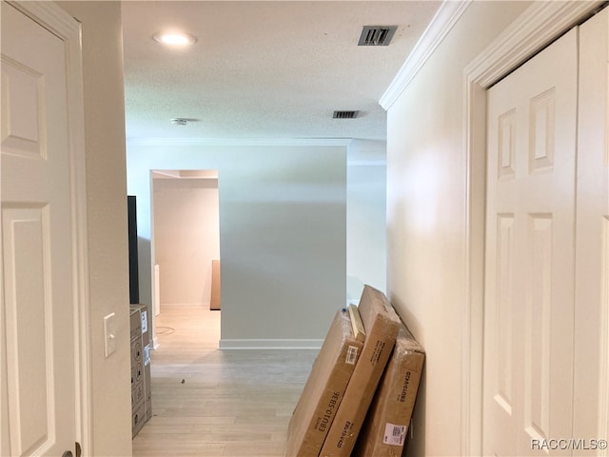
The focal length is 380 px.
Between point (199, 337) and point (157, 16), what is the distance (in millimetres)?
4236

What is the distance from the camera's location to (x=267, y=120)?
3457 millimetres

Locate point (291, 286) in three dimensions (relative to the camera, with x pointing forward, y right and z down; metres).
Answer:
(4.61, -0.15, 0.69)

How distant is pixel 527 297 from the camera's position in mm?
1091

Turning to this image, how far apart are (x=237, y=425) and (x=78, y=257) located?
2298 millimetres

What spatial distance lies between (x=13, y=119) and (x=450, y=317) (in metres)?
1.57

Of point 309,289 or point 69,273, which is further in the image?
point 309,289

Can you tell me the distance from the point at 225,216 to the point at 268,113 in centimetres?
170

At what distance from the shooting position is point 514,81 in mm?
1155

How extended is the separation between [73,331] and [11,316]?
0.25 m

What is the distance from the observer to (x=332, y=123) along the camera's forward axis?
11.8ft

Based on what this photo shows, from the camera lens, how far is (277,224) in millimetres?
4582

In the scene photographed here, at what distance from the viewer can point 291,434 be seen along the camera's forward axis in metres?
2.55

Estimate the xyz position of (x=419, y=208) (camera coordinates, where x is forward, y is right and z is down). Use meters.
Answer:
(2.06, 0.62, -0.10)

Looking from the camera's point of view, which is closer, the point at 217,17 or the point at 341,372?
the point at 217,17

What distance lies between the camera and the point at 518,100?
1.13m

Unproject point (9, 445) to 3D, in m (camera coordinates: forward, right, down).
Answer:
(0.85, -0.66, 0.48)

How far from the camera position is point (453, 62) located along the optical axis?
1547mm

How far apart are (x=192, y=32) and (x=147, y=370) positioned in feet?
8.29

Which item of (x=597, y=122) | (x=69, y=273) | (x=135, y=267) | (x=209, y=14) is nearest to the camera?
(x=597, y=122)

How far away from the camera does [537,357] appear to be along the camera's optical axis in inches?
41.1

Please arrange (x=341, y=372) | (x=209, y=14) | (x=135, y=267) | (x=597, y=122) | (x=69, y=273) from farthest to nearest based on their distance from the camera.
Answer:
(x=135, y=267)
(x=341, y=372)
(x=209, y=14)
(x=69, y=273)
(x=597, y=122)

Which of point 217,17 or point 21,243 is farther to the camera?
point 217,17
